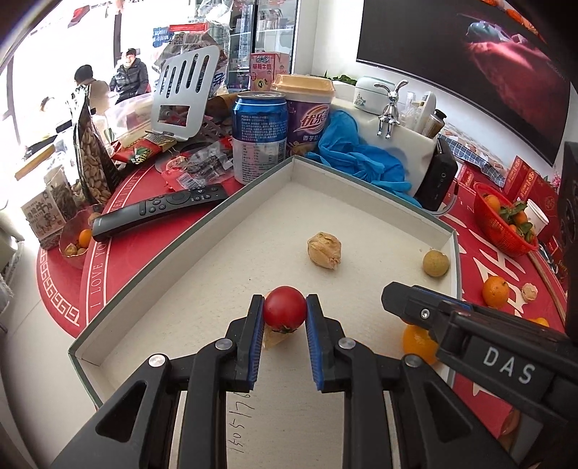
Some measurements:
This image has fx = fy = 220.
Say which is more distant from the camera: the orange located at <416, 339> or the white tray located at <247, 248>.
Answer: the white tray
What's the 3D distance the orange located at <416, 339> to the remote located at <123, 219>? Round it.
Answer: about 27 centimeters
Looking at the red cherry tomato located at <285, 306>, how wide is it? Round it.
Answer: about 2 centimeters
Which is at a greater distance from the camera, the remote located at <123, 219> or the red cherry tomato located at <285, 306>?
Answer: the remote
